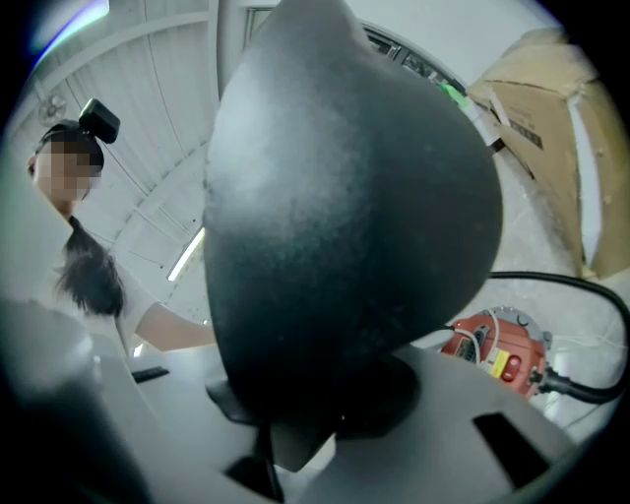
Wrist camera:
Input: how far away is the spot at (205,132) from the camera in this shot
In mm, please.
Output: approximately 1432 millimetres
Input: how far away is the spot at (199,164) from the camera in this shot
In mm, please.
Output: approximately 1705 millimetres
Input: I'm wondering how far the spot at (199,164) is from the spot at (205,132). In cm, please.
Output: approximately 49.6 centimetres
